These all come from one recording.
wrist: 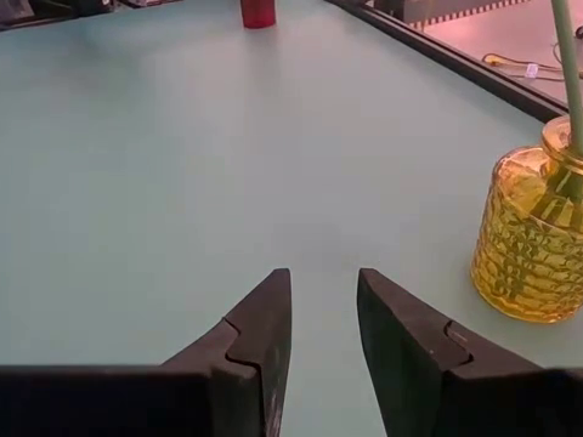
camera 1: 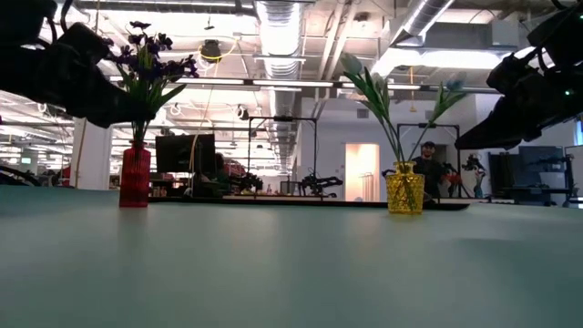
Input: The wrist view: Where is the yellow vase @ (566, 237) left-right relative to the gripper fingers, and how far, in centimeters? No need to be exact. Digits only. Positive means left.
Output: -11
